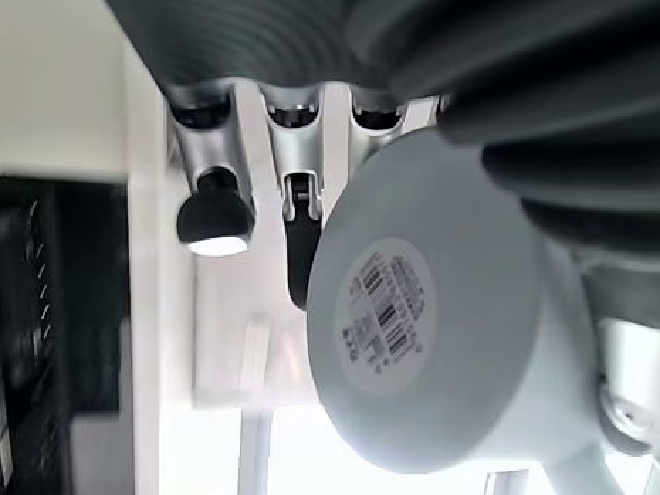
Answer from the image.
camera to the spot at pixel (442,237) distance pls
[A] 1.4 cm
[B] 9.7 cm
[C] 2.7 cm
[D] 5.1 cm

[B]

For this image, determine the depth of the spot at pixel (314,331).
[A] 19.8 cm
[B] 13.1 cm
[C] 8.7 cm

[B]

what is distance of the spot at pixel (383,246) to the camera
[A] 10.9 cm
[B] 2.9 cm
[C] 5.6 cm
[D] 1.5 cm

[A]

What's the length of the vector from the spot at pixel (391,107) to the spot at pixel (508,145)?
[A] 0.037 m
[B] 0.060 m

[B]

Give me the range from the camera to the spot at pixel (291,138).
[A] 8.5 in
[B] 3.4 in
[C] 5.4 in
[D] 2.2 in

[C]

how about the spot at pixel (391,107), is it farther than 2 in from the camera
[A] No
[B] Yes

[B]

